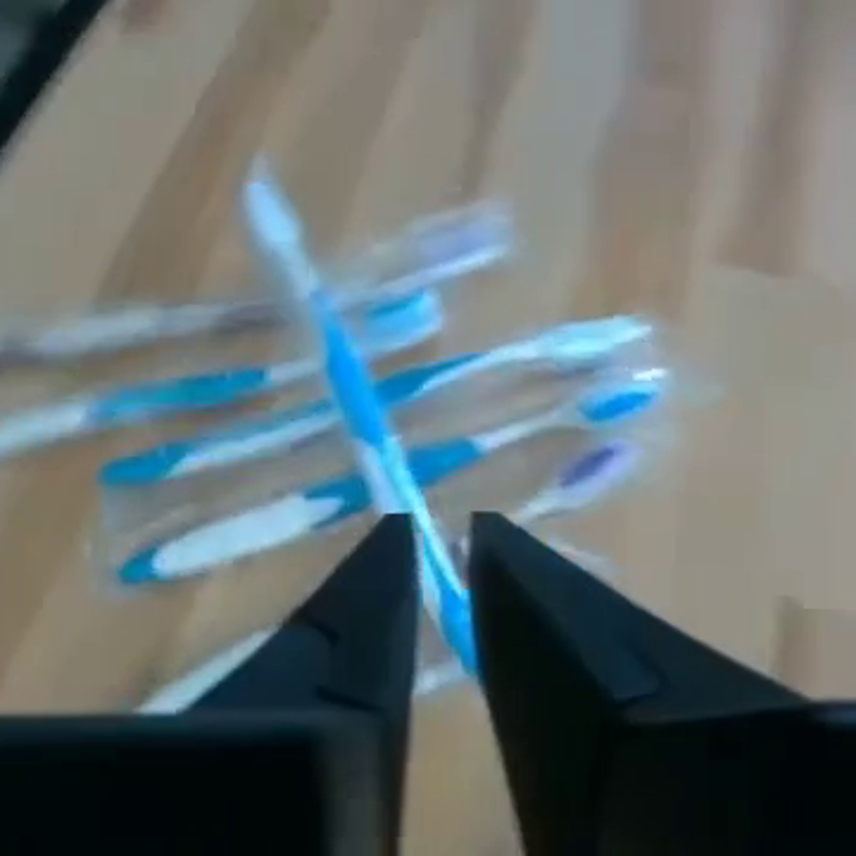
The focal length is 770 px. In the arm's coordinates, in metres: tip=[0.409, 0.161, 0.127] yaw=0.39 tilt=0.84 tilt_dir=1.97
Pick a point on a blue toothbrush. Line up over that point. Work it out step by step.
Blue toothbrush: at (303, 512)
Where the gripper would land: (417, 691)
Offset right in the picture ≈ -0.036 m
Offset up in the picture ≈ 0.052 m
Picture right, in the arm's axes = (cos(yaw), sin(yaw)) = (cos(0.39), sin(0.39)) = (0.925, 0.380)
Picture up, in the arm's axes = (-sin(yaw), cos(yaw)) = (-0.380, 0.925)
Move = offset right × picture right + offset up × picture up = -0.036 × (0.925, 0.380) + 0.052 × (-0.380, 0.925) = (-0.053, 0.034) m
Goal = tip + move = (0.409, 0.161) + (-0.053, 0.034) = (0.356, 0.195) m
Distance to move = √((-0.053)² + 0.034²) = 0.063 m
Lined up to begin with (within 0.02 m)? 0.063 ≥ 0.02, so no
